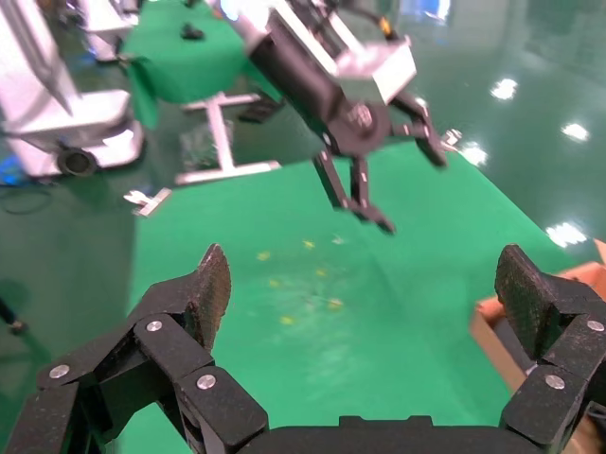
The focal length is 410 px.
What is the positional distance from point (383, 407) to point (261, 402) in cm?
12.3

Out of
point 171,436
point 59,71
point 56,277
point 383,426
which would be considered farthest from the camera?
point 59,71

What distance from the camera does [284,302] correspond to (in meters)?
0.518

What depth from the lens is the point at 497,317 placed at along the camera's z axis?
0.443 metres

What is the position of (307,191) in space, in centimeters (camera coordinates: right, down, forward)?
(0.9, -6.0, 70.1)

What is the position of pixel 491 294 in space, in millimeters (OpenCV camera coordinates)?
(241, 86, 508)

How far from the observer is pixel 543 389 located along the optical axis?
74mm

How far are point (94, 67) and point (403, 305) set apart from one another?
144.09 inches

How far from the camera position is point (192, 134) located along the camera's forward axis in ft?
8.026

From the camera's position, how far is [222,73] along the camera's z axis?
66.42 inches

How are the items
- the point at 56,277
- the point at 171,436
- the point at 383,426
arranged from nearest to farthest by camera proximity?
the point at 383,426 → the point at 171,436 → the point at 56,277

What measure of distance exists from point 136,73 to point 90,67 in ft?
7.040

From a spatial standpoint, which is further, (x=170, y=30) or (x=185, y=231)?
(x=170, y=30)

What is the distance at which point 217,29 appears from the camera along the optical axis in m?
1.809

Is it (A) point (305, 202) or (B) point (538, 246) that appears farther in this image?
(A) point (305, 202)

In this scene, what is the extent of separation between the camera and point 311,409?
40.9 centimetres

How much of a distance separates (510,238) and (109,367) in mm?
604

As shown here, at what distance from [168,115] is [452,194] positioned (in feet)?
7.959

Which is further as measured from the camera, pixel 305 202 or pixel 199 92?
pixel 199 92

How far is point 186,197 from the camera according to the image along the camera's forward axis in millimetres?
709

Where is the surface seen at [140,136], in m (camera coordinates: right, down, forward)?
(-0.916, -0.513, 2.417)

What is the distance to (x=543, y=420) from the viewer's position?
0.068 metres

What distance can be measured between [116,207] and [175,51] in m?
0.788
